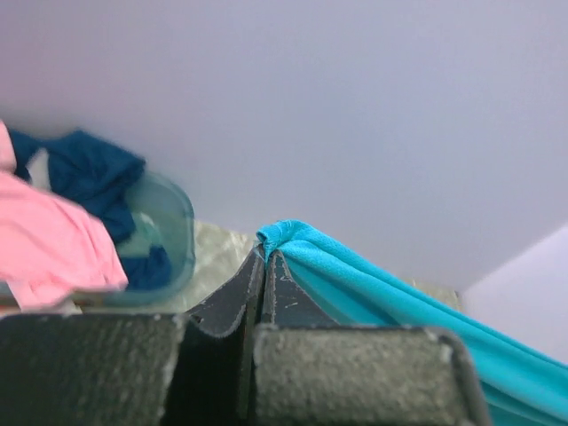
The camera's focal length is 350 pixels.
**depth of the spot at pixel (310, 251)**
0.154 metres

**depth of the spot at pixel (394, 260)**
0.872 metres

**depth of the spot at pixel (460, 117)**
0.593 metres

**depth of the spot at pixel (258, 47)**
0.488 metres

